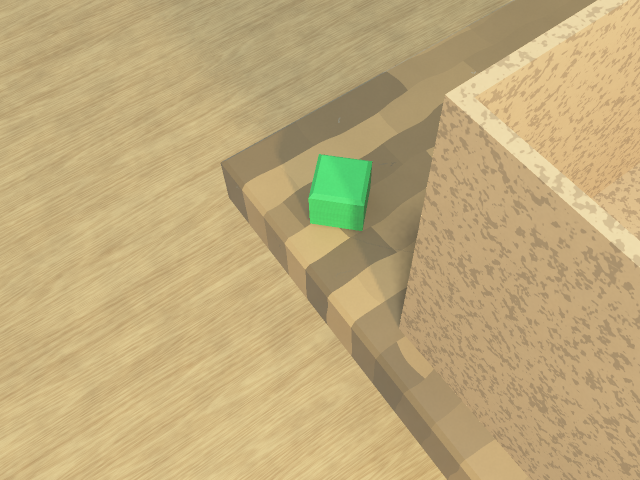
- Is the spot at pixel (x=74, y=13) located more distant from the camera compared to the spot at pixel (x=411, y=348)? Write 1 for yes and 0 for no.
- 1
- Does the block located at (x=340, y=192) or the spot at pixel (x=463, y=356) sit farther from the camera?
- the block located at (x=340, y=192)
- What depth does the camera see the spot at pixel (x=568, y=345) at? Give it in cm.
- 15.2cm
